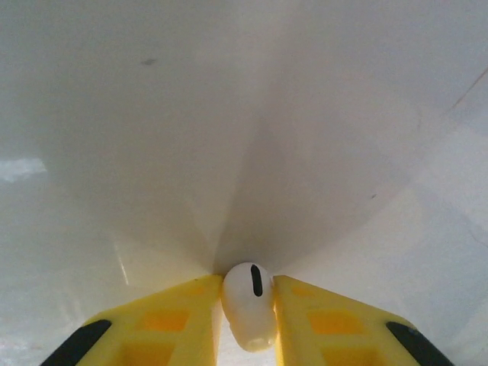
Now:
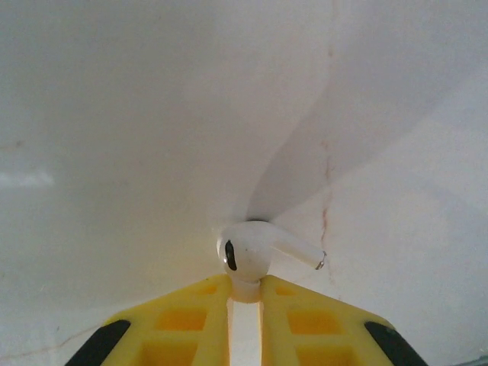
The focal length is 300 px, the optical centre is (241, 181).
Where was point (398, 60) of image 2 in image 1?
[78, 283]
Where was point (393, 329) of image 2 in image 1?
on the gripper
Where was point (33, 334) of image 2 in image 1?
out of view
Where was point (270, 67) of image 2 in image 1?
out of view
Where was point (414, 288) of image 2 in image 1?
out of view
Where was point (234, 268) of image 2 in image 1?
moved
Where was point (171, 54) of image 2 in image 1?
out of view
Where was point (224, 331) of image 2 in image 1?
on the gripper
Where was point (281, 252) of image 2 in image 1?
out of view
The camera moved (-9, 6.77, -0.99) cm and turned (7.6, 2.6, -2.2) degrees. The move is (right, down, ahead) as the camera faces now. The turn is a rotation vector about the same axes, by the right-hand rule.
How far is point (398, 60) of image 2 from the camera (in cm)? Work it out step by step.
In image 1: (78, 283)
Lens distortion: small
With the camera's turn undone = (78, 283) rotated by (-7.6, -2.6, 2.2) degrees = (45, 326)
Shift in x = 45 − 398 = -353 px
Pixels from centre = 45 − 241 = -196 px
Depth = (focal length × move right − pixels from centre × move ahead) / shift = (300 × (-9) − (-196) × (-0.99)) / (-353) = (-2700 − 194.04) / (-353) = -2894.04 / (-353) = 8.2 cm
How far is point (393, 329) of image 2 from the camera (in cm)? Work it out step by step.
In image 1: it moves with the camera, so can't triangulate
Estimated depth ≈ 6.0 cm
